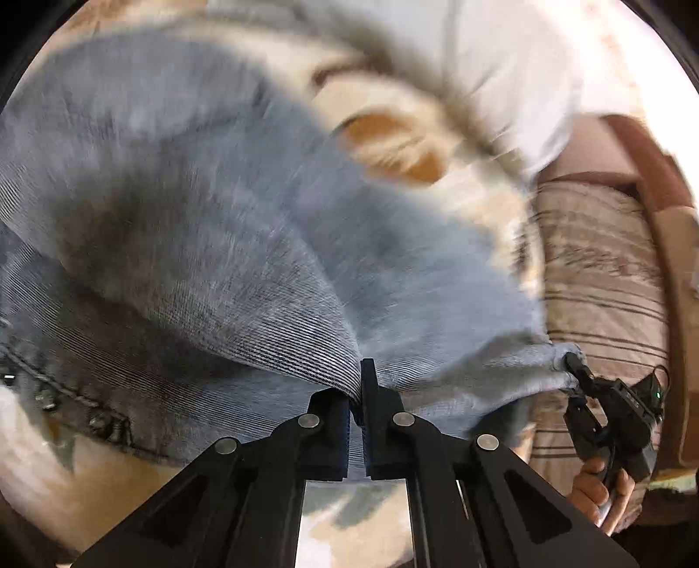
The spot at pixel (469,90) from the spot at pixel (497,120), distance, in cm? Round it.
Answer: Somewhere around 5 centimetres.
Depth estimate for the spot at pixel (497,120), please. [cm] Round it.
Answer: It's roughly 21 centimetres from the lens.
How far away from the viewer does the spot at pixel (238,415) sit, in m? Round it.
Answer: About 0.10 metres from the camera.
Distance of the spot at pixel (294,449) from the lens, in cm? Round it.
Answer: The depth is 6 centimetres.
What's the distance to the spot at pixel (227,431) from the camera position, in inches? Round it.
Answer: That's 4 inches.
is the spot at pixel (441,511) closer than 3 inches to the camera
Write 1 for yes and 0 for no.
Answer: 1
